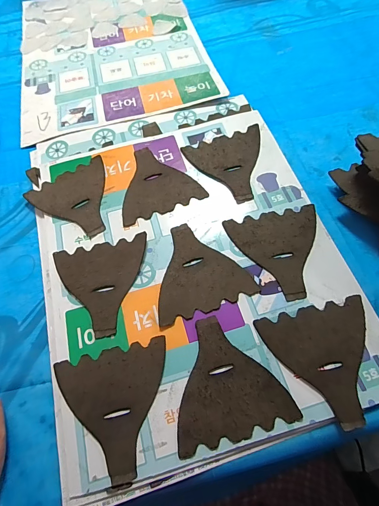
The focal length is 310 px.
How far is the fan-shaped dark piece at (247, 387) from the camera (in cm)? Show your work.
Opposite edges: (214, 316), (214, 450)
Actual size ≈ 15.2 cm
Size in pixels = 450 - 316 = 134 px
Distance = focal length × actual size / size in pixels = 310 × 15.2 / 134 = 35.2 cm
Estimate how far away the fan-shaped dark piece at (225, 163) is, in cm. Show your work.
Opposite edges: (238, 131), (238, 203)
Actual size ≈ 11.4 cm
Size in pixels = 203 - 131 = 72 px
Distance = focal length × actual size / size in pixels = 310 × 11.4 / 72 = 49.1 cm
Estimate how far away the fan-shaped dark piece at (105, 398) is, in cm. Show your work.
Opposite edges: (112, 347), (113, 488)
Actual size ≈ 15.5 cm
Size in pixels = √((113 - 112)² + (488 - 347)²) = 141 px
Distance = focal length × actual size / size in pixels = 310 × 15.5 / 141 = 34.1 cm
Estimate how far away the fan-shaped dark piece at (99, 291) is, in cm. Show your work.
Opposite edges: (98, 243), (98, 338)
Actual size ≈ 12.6 cm
Size in pixels = 338 - 243 = 95 px
Distance = focal length × actual size / size in pixels = 310 × 12.6 / 95 = 41.1 cm
